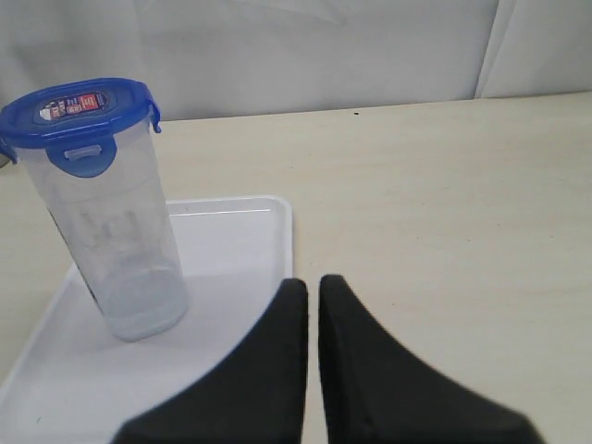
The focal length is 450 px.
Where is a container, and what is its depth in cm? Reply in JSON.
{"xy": [79, 136], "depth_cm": 23.4}
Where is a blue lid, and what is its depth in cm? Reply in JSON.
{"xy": [60, 119], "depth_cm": 24.8}
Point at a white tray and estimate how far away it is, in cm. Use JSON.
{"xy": [77, 381], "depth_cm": 31.8}
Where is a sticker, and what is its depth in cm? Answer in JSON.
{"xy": [75, 105], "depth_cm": 26.4}
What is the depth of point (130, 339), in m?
0.344
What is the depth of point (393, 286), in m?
0.373
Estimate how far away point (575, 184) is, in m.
0.476
